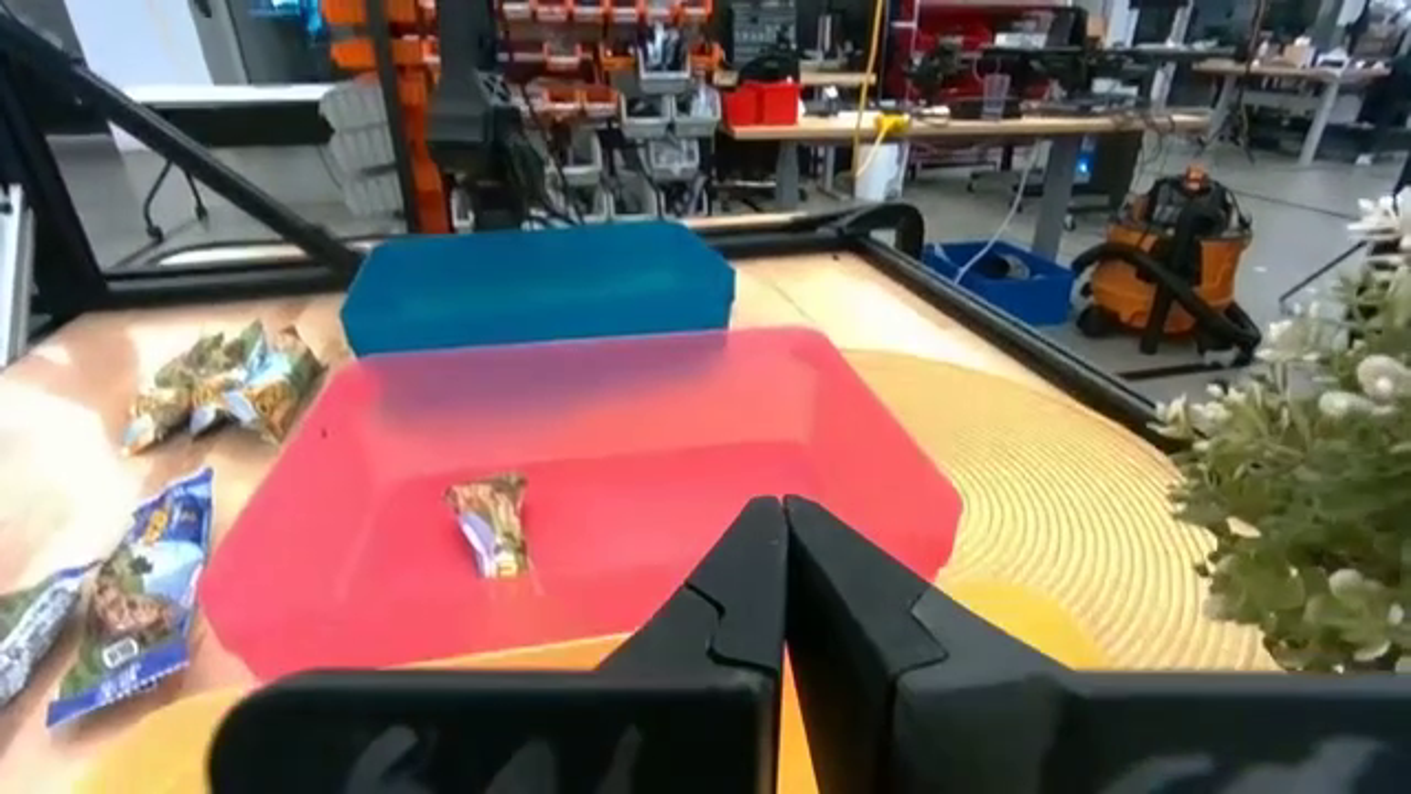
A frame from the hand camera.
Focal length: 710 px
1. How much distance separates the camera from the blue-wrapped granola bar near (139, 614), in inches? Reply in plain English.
From the lens, the blue-wrapped granola bar near (139, 614) is about 10.5in away.
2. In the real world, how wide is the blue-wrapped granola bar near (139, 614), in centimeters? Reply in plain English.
Edge to edge, the blue-wrapped granola bar near (139, 614) spans 4.2cm.
